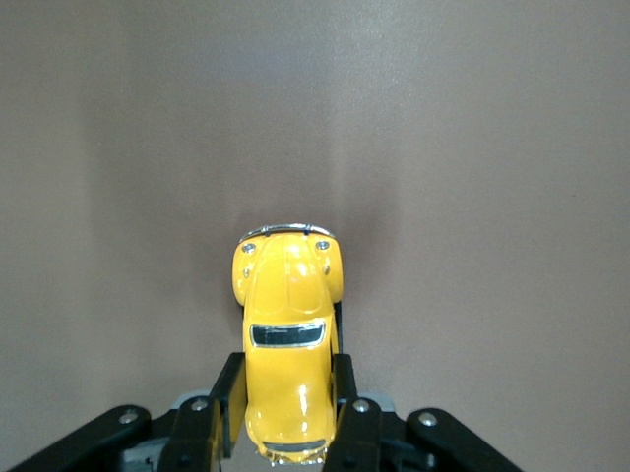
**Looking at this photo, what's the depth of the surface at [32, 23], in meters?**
Its depth is about 0.160 m.

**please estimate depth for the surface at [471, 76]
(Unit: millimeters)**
The depth is 165 mm.

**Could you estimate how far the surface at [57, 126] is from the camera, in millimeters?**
The surface at [57, 126] sits about 165 mm away.

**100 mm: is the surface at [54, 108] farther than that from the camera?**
Yes

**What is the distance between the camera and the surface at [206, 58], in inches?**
About 6.4 in.

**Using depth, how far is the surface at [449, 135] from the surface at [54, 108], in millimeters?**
My estimate is 174 mm.

